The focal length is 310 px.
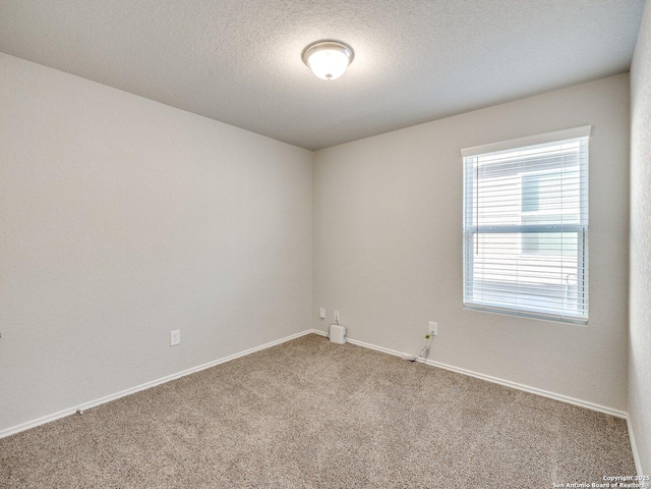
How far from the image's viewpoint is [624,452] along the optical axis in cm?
173

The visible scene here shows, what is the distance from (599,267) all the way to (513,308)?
64 centimetres

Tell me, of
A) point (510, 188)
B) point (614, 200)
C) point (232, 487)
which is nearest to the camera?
point (232, 487)

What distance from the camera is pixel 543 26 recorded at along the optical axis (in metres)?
1.64

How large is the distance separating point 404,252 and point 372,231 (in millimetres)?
427

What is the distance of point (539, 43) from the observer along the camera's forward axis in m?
1.77

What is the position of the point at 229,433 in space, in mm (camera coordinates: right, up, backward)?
(-592, -1161, -1922)

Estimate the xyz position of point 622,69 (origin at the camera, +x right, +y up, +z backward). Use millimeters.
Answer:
(1927, 1133, -2029)

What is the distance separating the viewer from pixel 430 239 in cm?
298

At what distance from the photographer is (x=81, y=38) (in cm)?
174

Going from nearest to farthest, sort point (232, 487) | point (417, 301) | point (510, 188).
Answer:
point (232, 487), point (510, 188), point (417, 301)

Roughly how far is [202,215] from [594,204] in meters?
3.08

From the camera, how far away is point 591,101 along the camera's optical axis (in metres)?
2.18

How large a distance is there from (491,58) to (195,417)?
2.98m

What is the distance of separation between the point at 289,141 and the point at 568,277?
2.91 metres

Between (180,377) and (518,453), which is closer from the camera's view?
(518,453)

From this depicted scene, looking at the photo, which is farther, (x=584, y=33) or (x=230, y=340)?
(x=230, y=340)

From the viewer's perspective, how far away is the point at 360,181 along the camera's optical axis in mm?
3492

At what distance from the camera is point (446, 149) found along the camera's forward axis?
9.40ft

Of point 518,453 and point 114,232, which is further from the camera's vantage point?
point 114,232

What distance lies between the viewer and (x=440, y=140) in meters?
2.89

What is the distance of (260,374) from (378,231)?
181 centimetres

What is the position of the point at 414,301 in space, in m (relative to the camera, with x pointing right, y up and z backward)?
(0.88, -0.56, -3.09)
